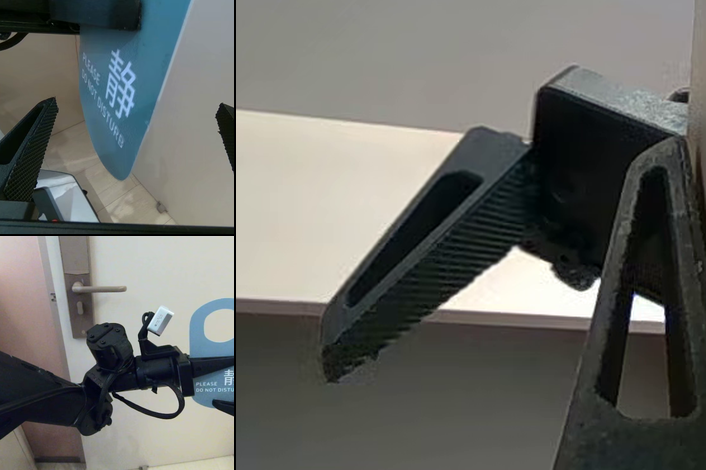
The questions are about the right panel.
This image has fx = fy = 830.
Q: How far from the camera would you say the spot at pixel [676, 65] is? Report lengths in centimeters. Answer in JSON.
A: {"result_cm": 110.3}
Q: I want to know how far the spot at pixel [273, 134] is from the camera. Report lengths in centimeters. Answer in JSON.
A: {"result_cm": 106.3}
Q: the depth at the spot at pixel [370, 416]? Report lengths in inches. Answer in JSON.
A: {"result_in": 45.2}
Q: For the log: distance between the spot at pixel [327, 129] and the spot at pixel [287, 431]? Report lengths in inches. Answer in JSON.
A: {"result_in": 15.3}
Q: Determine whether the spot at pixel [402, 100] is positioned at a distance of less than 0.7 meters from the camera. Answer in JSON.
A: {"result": false}
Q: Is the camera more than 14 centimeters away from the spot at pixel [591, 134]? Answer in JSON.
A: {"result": true}
